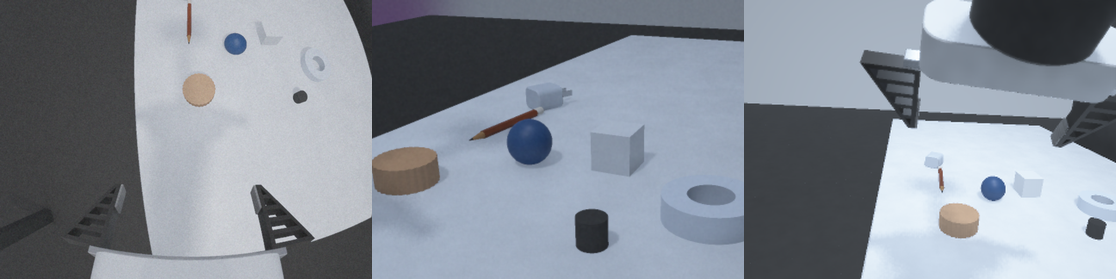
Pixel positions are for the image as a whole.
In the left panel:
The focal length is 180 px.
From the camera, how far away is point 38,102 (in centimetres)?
103.8

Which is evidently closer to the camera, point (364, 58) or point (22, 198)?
point (364, 58)

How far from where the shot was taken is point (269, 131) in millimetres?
290

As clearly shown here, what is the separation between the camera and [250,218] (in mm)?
295

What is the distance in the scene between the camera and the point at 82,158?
1.00 meters

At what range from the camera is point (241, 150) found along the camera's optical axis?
295 millimetres

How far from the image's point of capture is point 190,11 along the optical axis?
28.9 centimetres

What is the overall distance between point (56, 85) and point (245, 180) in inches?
52.75

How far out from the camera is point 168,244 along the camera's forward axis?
1.013 feet

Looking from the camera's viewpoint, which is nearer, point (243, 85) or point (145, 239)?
point (243, 85)

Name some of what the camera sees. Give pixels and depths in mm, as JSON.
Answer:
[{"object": "cap", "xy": [199, 90], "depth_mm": 278}, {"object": "cylinder", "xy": [300, 97], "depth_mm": 264}, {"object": "cube", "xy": [269, 32], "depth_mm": 252}, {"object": "ball", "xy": [235, 43], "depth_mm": 255}, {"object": "pencil", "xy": [189, 19], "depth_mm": 290}]

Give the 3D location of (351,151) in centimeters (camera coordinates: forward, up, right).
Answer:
(27.2, -2.7, 35.7)

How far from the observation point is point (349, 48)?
0.27m

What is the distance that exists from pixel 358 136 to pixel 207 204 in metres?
0.37

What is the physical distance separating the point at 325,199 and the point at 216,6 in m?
0.46

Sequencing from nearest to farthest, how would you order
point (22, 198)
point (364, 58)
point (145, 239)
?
point (364, 58) → point (145, 239) → point (22, 198)

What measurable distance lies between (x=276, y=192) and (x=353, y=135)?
22.7 cm

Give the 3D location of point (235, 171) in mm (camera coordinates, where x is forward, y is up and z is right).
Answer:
(296, -54, 84)
